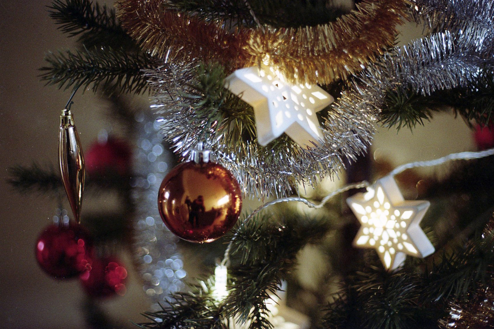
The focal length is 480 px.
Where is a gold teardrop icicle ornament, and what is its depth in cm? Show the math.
Pixel: (71, 162)
Edge pixels: (65, 108), (78, 222)
Apparent size = sqrt((78 - 65)^2 + (222 - 108)^2) = 115 px
Real size: about 9.4 cm
Distance = focal length * real size / apparent size = 480 * 9.4 / 115 = 39.2 cm
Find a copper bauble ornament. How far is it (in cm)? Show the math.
Pixel: (199, 200)
Edge pixels: (198, 241), (200, 143)
Apparent size = sqrt((200 - 198)^2 + (241 - 143)^2) = 98 px
Real size: about 6.7 cm
Distance = focal length * real size / apparent size = 480 * 6.7 / 98 = 32.8 cm
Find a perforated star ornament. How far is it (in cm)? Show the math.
Pixel: (280, 104)
Edge pixels: (231, 74), (322, 134)
Apparent size = sqrt((322 - 231)^2 + (134 - 74)^2) = 109 px
Real size: about 8.0 cm
Distance = focal length * real size / apparent size = 480 * 8.0 / 109 = 35.2 cm
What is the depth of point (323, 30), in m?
0.338
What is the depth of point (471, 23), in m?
0.358
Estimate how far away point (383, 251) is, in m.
0.415
